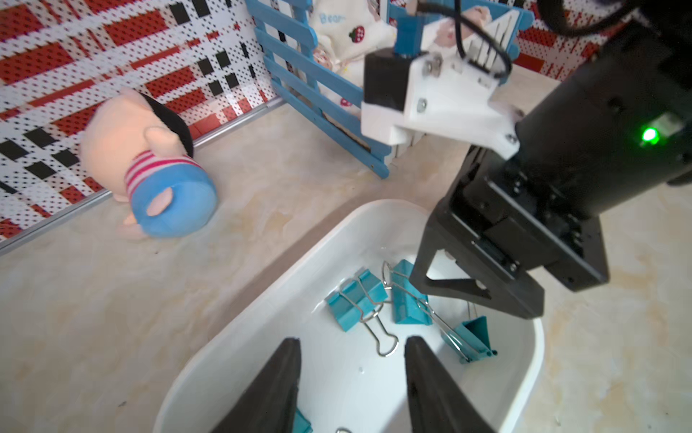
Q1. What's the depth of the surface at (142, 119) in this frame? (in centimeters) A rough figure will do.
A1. 26

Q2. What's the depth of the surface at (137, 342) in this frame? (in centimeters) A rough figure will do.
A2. 23

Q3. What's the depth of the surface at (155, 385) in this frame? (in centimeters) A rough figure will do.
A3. 21

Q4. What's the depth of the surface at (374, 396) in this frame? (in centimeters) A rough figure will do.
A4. 20

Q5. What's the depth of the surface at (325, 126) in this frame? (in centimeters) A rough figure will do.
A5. 37

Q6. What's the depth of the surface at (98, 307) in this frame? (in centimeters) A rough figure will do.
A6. 25

